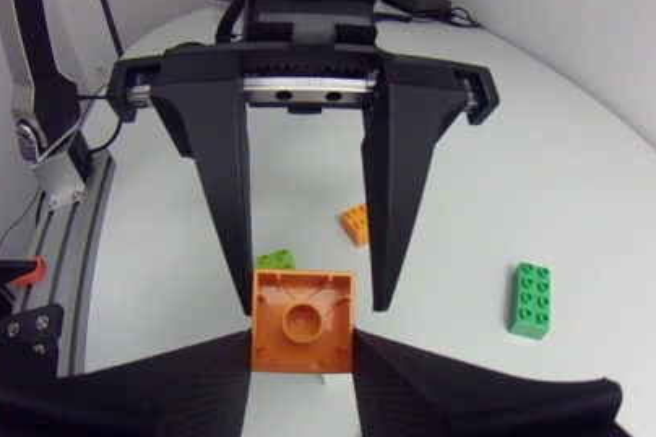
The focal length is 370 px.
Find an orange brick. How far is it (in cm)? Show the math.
Position in the image: (301, 320)
Endpoints: (301, 373), (304, 272)
Span in the image = sqrt((304 - 301)**2 + (373 - 272)**2) = 101 px
Actual span ~ 3.2 cm
Depth = focal length * actual span / span in the image = 370 * 3.2 / 101 = 11.7 cm
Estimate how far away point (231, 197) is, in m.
0.110
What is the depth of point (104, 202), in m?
0.424
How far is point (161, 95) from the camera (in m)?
0.108
